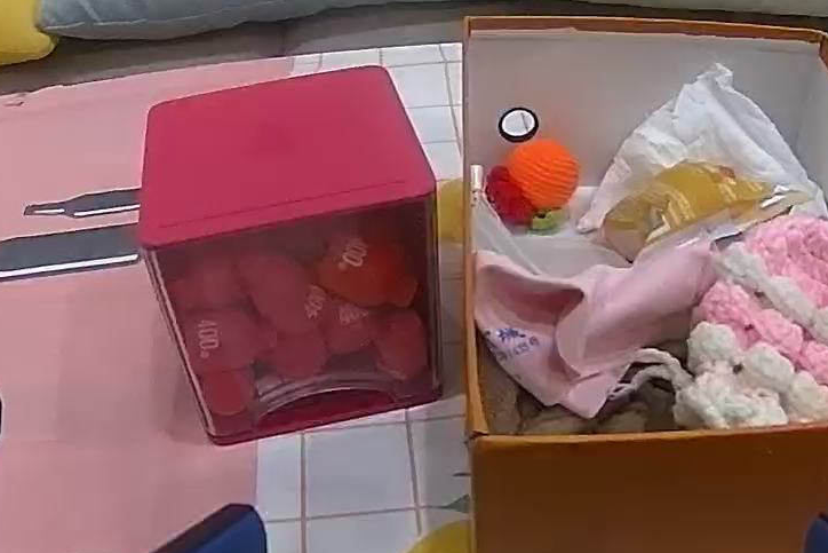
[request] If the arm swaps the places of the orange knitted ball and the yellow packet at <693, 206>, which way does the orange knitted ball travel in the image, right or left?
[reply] right
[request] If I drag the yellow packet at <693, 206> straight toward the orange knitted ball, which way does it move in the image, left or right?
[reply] left
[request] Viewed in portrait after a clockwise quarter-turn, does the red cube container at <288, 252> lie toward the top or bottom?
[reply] top
